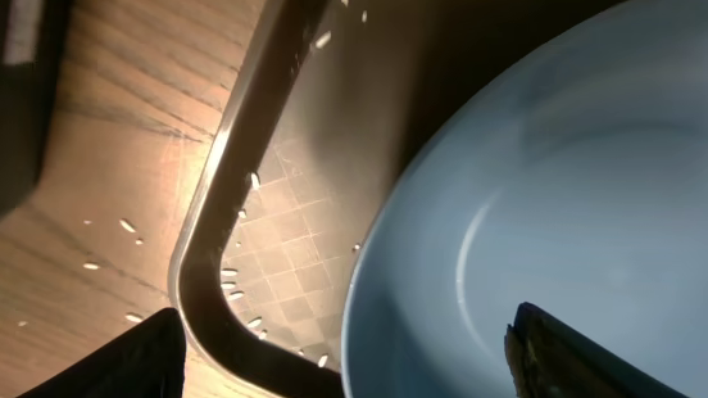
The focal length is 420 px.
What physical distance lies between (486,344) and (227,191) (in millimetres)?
123

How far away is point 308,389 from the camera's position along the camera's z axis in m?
0.19

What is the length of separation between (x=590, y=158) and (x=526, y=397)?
9.2 cm

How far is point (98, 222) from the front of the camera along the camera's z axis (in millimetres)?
169

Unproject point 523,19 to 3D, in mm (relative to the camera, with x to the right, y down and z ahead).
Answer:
(55, -58, 134)

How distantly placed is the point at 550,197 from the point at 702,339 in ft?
0.29

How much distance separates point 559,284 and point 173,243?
0.16m

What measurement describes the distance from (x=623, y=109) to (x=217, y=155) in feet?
0.46

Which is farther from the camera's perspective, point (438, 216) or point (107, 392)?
point (438, 216)

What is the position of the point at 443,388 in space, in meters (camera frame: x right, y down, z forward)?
(0.036, 0.076, 0.170)

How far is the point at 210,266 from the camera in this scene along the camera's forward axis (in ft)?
0.56

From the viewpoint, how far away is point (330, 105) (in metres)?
0.15

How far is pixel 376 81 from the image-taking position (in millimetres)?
143

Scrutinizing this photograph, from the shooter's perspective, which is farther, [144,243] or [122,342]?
[144,243]

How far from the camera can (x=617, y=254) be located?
0.524ft

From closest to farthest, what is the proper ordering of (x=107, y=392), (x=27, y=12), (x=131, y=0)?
(x=107, y=392) < (x=27, y=12) < (x=131, y=0)

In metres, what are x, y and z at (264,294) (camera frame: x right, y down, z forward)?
(-0.038, 0.040, 0.176)

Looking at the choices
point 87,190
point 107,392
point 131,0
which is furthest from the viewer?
point 87,190

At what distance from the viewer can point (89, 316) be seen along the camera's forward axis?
0.612 feet

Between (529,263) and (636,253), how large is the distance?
0.130 ft

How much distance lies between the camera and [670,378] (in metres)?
0.18

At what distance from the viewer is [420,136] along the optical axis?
0.489 feet

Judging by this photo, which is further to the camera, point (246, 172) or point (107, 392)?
point (246, 172)
